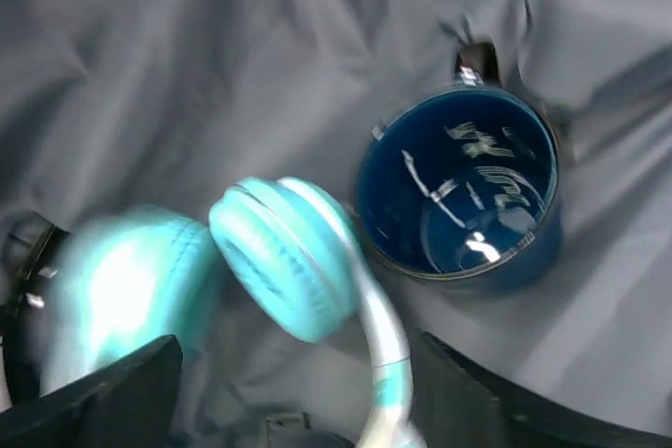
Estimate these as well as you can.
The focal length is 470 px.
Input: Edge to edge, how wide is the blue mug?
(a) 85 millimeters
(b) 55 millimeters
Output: a
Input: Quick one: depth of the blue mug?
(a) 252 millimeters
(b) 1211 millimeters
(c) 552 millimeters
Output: a
